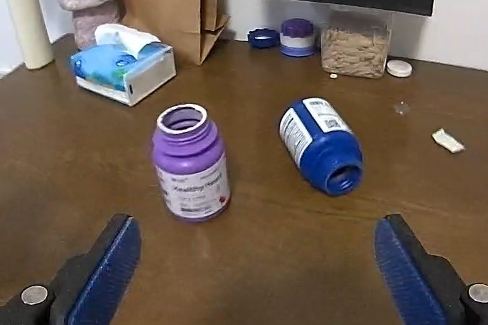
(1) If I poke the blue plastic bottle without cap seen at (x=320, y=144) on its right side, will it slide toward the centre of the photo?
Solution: Yes
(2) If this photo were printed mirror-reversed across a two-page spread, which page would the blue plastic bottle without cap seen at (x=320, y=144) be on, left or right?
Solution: Left
